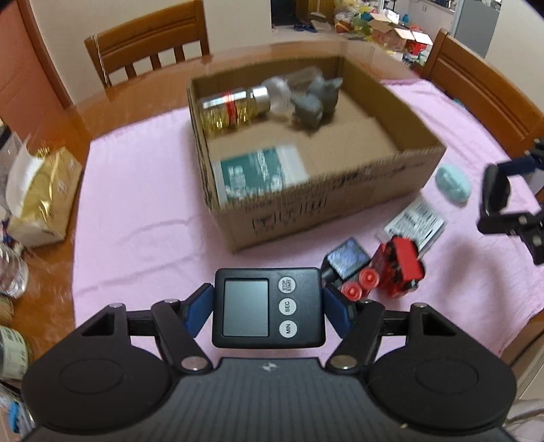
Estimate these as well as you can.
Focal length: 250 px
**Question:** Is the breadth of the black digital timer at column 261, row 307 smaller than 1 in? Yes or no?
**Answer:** No.

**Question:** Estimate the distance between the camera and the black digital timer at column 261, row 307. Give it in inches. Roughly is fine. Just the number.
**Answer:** 5

